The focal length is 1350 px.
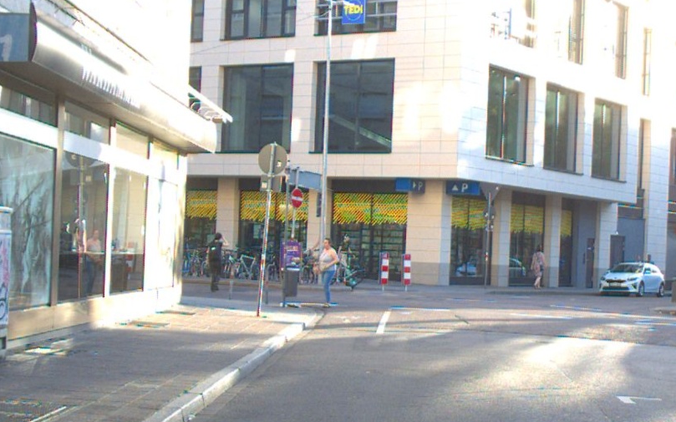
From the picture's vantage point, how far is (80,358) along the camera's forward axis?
15312mm

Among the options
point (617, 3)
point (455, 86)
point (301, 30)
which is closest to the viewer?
point (455, 86)

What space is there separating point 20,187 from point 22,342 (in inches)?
71.2

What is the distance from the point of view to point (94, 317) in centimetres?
1991

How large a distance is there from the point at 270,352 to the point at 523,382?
491cm

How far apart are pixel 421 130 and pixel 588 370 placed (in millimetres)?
33048

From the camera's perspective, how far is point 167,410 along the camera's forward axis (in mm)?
11446

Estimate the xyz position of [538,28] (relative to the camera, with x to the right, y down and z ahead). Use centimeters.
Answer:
(811, -701, 5420)

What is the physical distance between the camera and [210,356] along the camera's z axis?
16764mm

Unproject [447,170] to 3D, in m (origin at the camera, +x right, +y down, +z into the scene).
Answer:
(4.01, -1.41, 49.10)

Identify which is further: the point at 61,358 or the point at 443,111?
the point at 443,111

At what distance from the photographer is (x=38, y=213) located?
17.0 metres

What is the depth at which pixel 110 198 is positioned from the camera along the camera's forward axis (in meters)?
20.9

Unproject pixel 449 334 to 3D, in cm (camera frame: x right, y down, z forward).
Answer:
(192, 200, 2292)

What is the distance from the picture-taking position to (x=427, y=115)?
4968cm

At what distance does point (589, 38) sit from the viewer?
5818 cm

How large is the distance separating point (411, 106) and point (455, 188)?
3.41m

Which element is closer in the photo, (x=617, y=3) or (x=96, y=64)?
(x=96, y=64)

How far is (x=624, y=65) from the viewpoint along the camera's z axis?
204 ft

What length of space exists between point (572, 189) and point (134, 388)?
151 feet

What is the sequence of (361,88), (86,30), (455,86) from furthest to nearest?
1. (361,88)
2. (455,86)
3. (86,30)

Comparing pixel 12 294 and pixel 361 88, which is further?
pixel 361 88

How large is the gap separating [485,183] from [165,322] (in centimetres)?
2944
